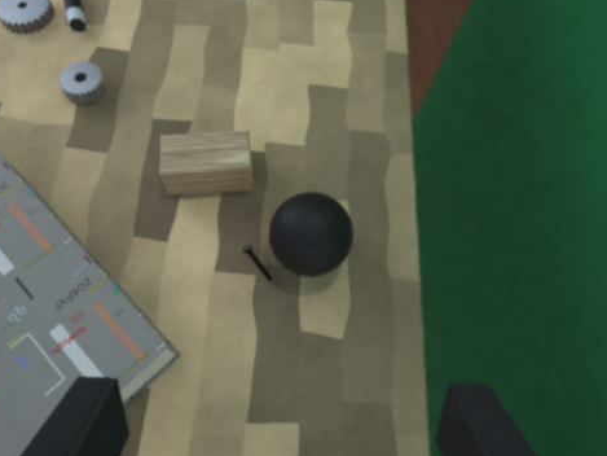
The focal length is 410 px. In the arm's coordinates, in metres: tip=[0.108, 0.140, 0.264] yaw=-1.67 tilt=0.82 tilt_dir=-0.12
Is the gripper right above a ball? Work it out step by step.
Ball: pixel (311, 233)
Spot straight below the gripper: (275, 412)
Error right in the image: about 0.018 m
Error up in the image: about 0.102 m
Image right, in the arm's axes = (cos(yaw), sin(yaw)) = (cos(-1.67), sin(-1.67)) = (-0.099, -0.995)
Image up, in the arm's axes = (-sin(yaw), cos(yaw)) = (0.995, -0.099)
Move = error right * image right + error up * image up = 0.018 * (-0.099, -0.995) + 0.102 * (0.995, -0.099) = (0.100, -0.028) m
Target = tip + move = (0.108, 0.140) + (0.100, -0.028) = (0.208, 0.112) m
Length of the move = sqrt(0.100^2 + (-0.028)^2) = 0.104 m
Lined up (within 0.02 m)? 0.104 >= 0.02, so no
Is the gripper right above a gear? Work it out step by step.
Gear: pixel (83, 83)
Spot straight below the gripper: (275, 412)
Error right in the image: about -0.162 m
Error up in the image: about 0.246 m
Image right, in the arm's axes = (cos(yaw), sin(yaw)) = (cos(-1.67), sin(-1.67)) = (-0.099, -0.995)
Image up, in the arm's axes = (-sin(yaw), cos(yaw)) = (0.995, -0.099)
Move = error right * image right + error up * image up = -0.162 * (-0.099, -0.995) + 0.246 * (0.995, -0.099) = (0.261, 0.137) m
Target = tip + move = (0.108, 0.140) + (0.261, 0.137) = (0.369, 0.277) m
Length of the move = sqrt(0.261^2 + 0.137^2) = 0.295 m
Lined up (within 0.02 m)? 0.295 >= 0.02, so no
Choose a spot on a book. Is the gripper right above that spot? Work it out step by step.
Book: pixel (13, 325)
Spot straight below the gripper: (275, 412)
Error right in the image: about -0.155 m
Error up in the image: about 0.045 m
Image right, in the arm's axes = (cos(yaw), sin(yaw)) = (cos(-1.67), sin(-1.67)) = (-0.099, -0.995)
Image up, in the arm's axes = (-sin(yaw), cos(yaw)) = (0.995, -0.099)
Move = error right * image right + error up * image up = -0.155 * (-0.099, -0.995) + 0.045 * (0.995, -0.099) = (0.060, 0.150) m
Target = tip + move = (0.108, 0.140) + (0.060, 0.150) = (0.168, 0.290) m
Length of the move = sqrt(0.060^2 + 0.150^2) = 0.162 m
Lined up (within 0.02 m)? 0.162 >= 0.02, so no
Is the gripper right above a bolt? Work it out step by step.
Bolt: pixel (258, 263)
Spot straight below the gripper: (275, 412)
Error right in the image: about -0.015 m
Error up in the image: about 0.100 m
Image right, in the arm's axes = (cos(yaw), sin(yaw)) = (cos(-1.67), sin(-1.67)) = (-0.099, -0.995)
Image up, in the arm's axes = (-sin(yaw), cos(yaw)) = (0.995, -0.099)
Move = error right * image right + error up * image up = -0.015 * (-0.099, -0.995) + 0.100 * (0.995, -0.099) = (0.101, 0.005) m
Target = tip + move = (0.108, 0.140) + (0.101, 0.005) = (0.209, 0.145) m
Length of the move = sqrt(0.101^2 + 0.005^2) = 0.101 m
Lined up (within 0.02 m)? 0.101 >= 0.02, so no
